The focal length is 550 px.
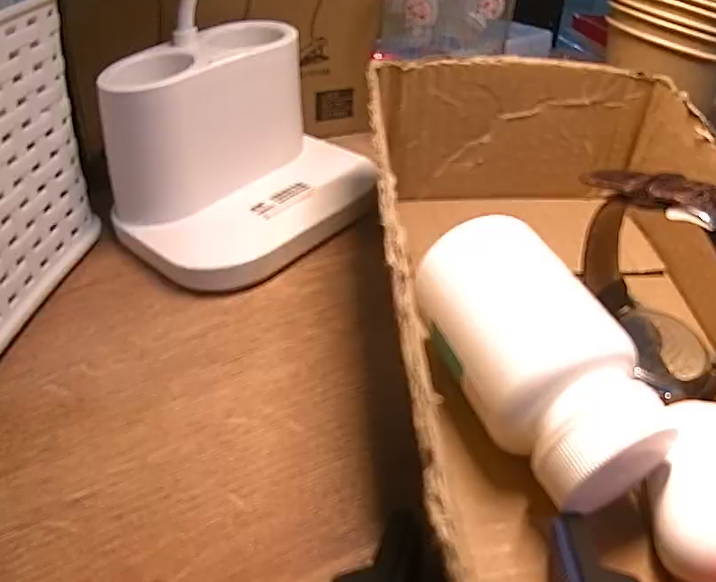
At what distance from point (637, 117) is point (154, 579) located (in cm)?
24.3

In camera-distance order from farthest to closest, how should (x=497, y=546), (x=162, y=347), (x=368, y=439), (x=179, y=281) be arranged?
(x=179, y=281)
(x=162, y=347)
(x=368, y=439)
(x=497, y=546)

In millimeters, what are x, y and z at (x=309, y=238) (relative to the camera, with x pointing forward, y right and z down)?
(207, -18, -20)

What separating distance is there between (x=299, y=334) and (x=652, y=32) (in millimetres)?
211

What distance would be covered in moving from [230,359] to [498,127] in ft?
0.448

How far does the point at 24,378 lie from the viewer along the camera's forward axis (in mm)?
169

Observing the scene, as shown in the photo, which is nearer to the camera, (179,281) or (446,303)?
(446,303)

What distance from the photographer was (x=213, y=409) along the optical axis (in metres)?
0.156

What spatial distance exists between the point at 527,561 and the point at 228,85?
191 millimetres

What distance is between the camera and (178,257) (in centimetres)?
19.4

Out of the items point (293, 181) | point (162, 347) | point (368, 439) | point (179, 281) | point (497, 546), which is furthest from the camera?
point (293, 181)

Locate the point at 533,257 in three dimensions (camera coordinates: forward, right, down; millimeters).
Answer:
(136, 44, -9)

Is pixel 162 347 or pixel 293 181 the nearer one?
pixel 162 347

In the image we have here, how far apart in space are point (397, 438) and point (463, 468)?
2.1 cm

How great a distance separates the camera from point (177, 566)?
0.119 metres

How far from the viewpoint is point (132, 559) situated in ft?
0.396

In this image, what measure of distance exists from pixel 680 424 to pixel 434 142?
14.5cm

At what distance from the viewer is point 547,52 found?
413 millimetres

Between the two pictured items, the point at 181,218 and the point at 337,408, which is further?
the point at 181,218

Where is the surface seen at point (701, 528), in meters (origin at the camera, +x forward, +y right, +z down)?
(0.096, 0.076, 0.052)

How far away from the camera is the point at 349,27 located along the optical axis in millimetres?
259

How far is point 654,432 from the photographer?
0.318ft

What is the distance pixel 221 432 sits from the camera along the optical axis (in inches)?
5.89
